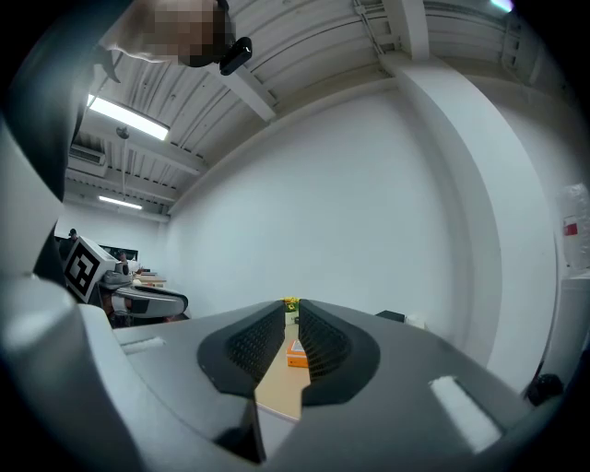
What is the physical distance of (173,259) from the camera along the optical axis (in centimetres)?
243.0

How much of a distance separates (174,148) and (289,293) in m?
2.684

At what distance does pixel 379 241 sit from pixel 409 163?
0.582 metres

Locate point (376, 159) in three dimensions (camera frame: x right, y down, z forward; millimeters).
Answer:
(588, -531, 830)

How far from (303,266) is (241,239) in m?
0.719

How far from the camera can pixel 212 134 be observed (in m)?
1.645

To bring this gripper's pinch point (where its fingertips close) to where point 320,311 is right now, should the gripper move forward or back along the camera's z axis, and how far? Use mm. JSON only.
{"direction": "back", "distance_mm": 23}

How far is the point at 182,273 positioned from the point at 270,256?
7.044 ft

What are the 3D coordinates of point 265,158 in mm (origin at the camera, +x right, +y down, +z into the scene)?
(-311, -820, 1379)

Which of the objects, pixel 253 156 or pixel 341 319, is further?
pixel 253 156

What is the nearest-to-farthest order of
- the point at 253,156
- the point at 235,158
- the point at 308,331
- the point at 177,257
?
the point at 308,331 < the point at 253,156 < the point at 235,158 < the point at 177,257

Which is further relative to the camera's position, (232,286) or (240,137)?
(240,137)

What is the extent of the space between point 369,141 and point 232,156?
5.483 feet

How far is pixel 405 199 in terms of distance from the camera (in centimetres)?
71.2

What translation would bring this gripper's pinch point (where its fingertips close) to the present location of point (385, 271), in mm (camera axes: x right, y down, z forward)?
(545, 168, 602)

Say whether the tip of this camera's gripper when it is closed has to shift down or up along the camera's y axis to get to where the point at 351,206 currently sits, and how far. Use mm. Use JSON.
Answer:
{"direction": "up", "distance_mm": 237}

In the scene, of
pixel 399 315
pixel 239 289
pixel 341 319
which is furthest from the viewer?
pixel 239 289

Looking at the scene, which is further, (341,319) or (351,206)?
(351,206)

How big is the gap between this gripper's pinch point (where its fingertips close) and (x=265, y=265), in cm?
108.0

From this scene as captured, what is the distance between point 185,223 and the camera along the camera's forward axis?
7.446ft

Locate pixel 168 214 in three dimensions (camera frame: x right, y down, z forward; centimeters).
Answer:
(-367.4, -56.6, 322.7)

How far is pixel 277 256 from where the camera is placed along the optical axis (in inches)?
43.04

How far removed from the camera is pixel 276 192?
47.75 inches

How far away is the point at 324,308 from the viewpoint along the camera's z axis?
85 mm

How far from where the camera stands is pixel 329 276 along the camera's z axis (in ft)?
2.847

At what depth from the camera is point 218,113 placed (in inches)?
53.62

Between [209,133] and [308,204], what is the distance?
1965 millimetres
